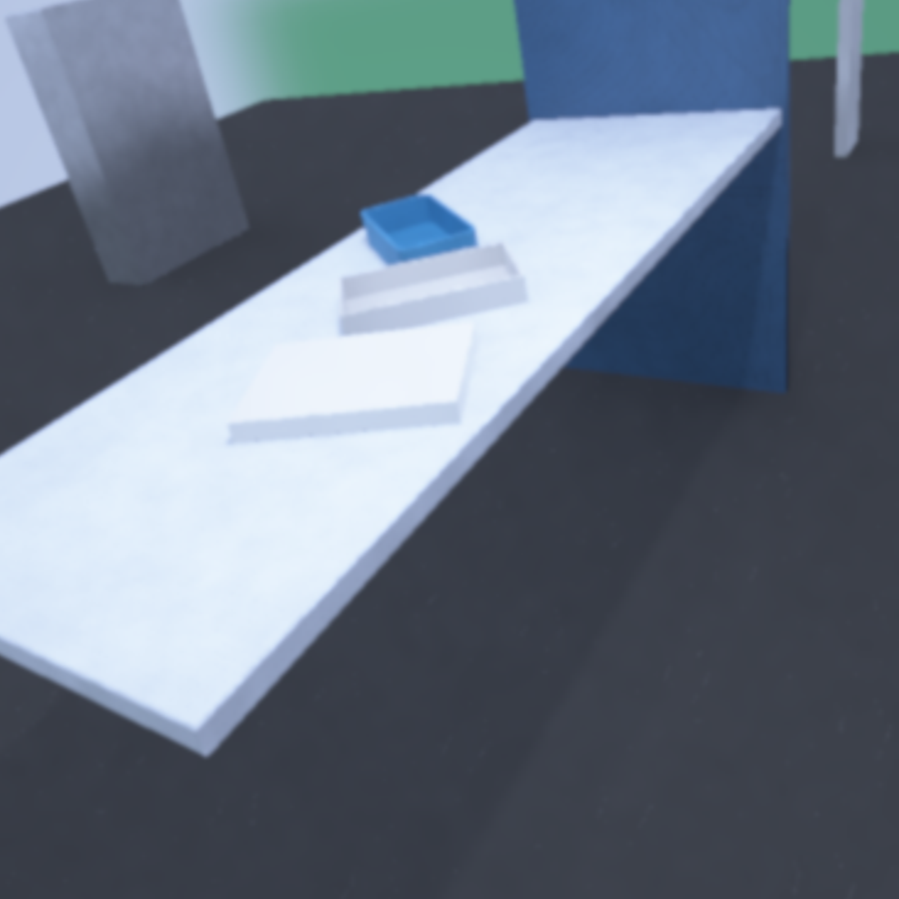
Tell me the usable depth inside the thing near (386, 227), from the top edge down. 4.6 centimetres.
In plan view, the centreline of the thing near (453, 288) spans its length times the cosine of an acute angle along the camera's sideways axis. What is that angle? 7 deg.
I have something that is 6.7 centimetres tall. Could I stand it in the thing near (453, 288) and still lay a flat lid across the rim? No.
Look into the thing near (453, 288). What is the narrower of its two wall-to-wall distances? 12.8 centimetres.
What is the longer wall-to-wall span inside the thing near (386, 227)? 22.7 centimetres.
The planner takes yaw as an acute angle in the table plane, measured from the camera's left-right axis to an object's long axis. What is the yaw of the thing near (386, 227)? 71 deg.
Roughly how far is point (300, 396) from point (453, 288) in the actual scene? 32.8 centimetres.
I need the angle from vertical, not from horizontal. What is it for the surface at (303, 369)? 90 deg.
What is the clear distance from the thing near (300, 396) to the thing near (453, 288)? 3.9 centimetres.
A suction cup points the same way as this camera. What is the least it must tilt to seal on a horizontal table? 58 deg.
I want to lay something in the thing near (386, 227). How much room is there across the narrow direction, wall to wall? 10.7 centimetres.
